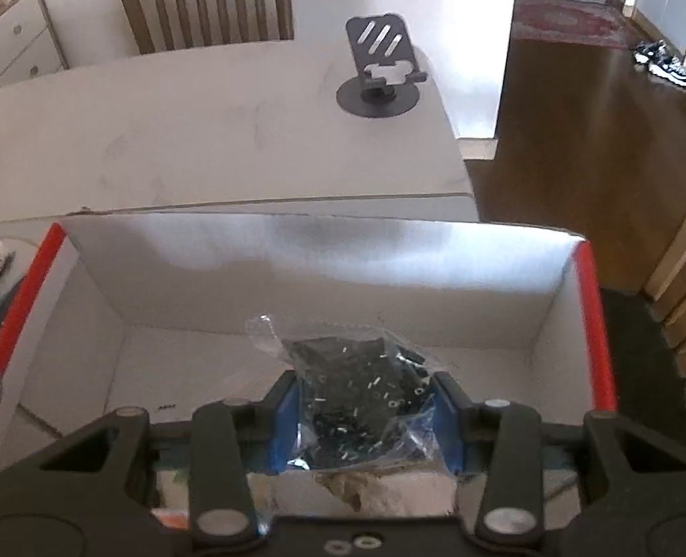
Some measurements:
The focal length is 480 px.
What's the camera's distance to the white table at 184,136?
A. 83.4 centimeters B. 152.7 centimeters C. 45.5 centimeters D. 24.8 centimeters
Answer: C
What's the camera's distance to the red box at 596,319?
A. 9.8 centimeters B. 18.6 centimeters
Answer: B
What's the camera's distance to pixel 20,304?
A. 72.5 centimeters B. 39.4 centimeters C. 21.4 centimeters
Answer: C
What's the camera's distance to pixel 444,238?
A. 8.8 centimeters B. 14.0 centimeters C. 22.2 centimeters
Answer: C
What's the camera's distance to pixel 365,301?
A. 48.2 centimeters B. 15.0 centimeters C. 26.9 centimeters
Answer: C
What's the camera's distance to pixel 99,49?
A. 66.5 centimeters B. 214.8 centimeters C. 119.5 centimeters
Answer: C
